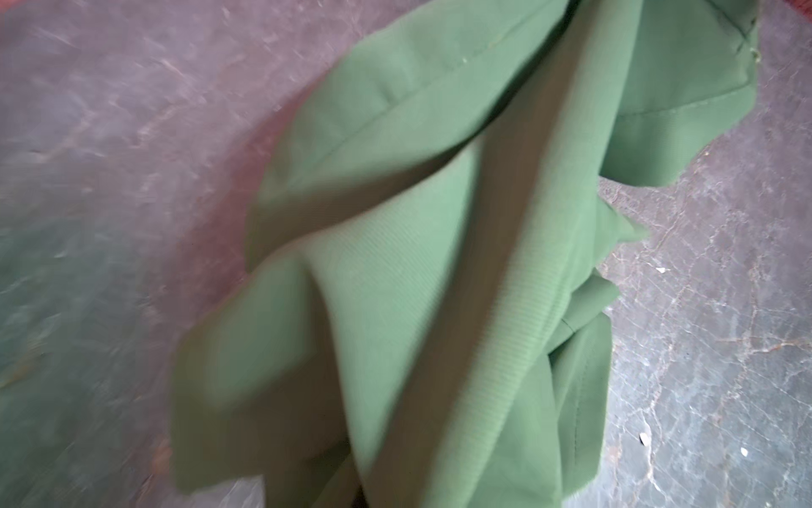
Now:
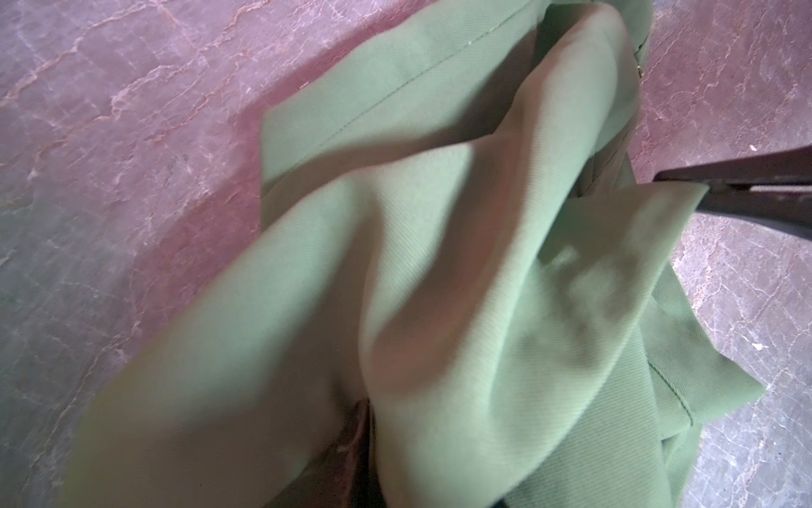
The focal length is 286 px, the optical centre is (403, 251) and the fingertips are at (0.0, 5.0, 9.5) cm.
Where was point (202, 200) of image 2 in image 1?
[206, 197]
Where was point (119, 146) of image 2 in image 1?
[145, 165]
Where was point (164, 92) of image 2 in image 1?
[176, 124]
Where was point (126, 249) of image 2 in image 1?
[153, 235]
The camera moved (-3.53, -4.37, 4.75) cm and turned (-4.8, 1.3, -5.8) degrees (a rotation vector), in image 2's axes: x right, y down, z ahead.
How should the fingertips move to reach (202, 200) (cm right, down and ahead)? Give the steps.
In image 1: (206, 197)
Lens distortion: small
With the camera's turn undone = (206, 197) rotated by (4.8, -1.3, 5.8) degrees = (200, 150)
Disparity in y = 150 − 200 = -50 px
Pixels from centre = 150 − 251 = -101 px
Depth = (focal length × move down − pixels from centre × move ahead) ÷ disparity = (286 × (-4.37) − (-101) × 4.75) ÷ (-50) = (-1249.82 − (-479.75)) ÷ (-50) = -770.07 ÷ (-50) = 15.4 cm
Right of the camera = (x − centre x) × depth ÷ focal length = (202 − 403) × 15.4 ÷ 286 = -10.8 cm
Down from the camera = (y − centre y) × depth ÷ focal length = (200 − 251) × 15.4 ÷ 286 = -2.7 cm
From the fingertips = (right, down, depth) − fingertips = (-10.8, -2.7, 15.4) − (0.0, 5.0, 9.5) = (-10.8, -7.7, 5.9) cm
Is that point where the fingertips would close? no
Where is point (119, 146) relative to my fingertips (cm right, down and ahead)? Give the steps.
In image 1: (145, 165)
Lens distortion: small
With the camera's turn undone = (145, 165) rotated by (4.8, -1.3, 5.8) degrees = (136, 108)
Disparity in y = 108 − 146 = -38 px
Pixels from centre = 108 − 251 = -143 px
Depth = (focal length × move down − pixels from centre × move ahead) ÷ disparity = (286 × (-4.37) − (-143) × 4.75) ÷ (-38) = (-1249.82 − (-679.25)) ÷ (-38) = -570.57 ÷ (-38) = 15.0 cm
Right of the camera ≈ -14.9 cm
Down from the camera ≈ -5.2 cm
From the fingertips = (right, down, depth) − fingertips = (-14.9, -5.2, 15.0) − (0.0, 5.0, 9.5) = (-14.9, -10.2, 5.5) cm
Is that point where the fingertips would close? no
